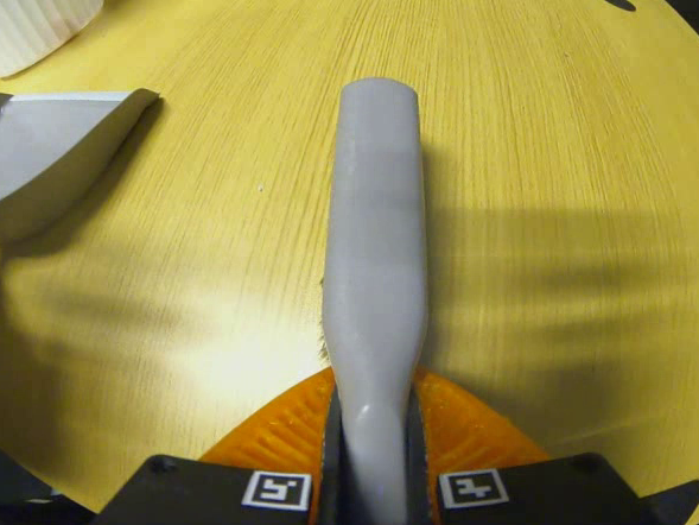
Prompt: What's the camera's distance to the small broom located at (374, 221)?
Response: Somewhere near 0.112 metres.

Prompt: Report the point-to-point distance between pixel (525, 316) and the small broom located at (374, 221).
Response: About 0.085 metres apart.

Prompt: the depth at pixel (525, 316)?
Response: Depth: 0.150 metres.

